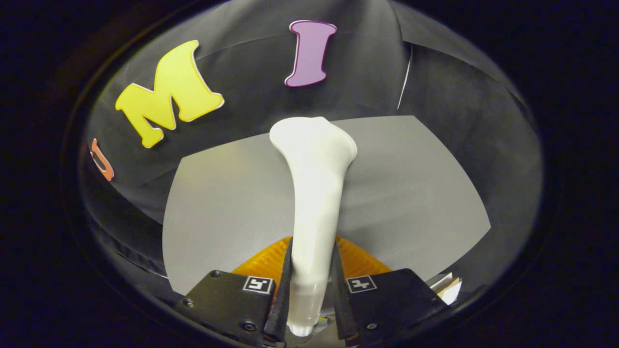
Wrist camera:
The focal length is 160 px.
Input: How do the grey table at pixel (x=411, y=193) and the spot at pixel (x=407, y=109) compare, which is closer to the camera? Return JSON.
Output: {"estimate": "grey table at pixel (x=411, y=193)"}
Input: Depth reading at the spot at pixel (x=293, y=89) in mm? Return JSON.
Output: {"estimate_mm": 391}
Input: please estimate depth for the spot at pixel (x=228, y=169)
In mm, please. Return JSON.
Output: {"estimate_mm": 209}
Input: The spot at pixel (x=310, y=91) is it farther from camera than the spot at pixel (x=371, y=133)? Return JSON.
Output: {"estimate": true}
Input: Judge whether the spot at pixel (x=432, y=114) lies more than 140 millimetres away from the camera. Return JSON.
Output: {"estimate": true}
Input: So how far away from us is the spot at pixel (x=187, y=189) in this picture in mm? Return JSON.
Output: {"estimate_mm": 187}
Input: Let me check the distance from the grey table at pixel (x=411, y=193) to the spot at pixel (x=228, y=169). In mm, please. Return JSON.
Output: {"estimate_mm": 250}
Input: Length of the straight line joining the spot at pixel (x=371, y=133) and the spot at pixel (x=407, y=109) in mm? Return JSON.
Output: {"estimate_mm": 364}
